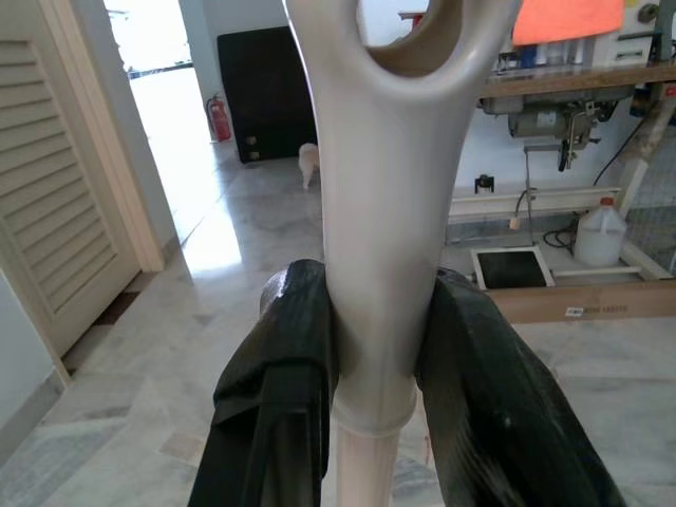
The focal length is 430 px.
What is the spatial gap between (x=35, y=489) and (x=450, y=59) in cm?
125.6

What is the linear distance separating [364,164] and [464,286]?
0.035 metres

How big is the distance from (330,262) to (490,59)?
0.041 m

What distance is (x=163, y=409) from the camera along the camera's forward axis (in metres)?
1.113

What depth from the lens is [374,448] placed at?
0.112 m

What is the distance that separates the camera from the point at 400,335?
8.3cm

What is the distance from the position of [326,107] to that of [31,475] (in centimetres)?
127.3

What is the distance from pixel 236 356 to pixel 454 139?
49 millimetres

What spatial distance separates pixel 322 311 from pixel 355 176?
0.085 ft

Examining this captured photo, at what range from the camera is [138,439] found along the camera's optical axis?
1.037 metres

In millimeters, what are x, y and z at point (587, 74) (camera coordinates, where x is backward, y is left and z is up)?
(-1102, -629, 457)

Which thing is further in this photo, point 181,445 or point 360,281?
point 181,445

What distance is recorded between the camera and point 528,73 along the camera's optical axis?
118.6cm

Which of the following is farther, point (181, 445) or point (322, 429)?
point (181, 445)

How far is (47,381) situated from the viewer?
45.14 inches

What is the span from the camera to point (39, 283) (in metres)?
1.260

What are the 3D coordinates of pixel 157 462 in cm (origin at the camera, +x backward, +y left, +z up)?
(-98.1, 42.3, -48.0)

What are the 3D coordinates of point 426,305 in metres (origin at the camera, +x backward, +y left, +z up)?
(-0.083, -0.016, -0.010)

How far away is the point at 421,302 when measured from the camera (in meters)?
0.080

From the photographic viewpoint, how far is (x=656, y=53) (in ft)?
3.724

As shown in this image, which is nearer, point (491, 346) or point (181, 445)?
point (491, 346)
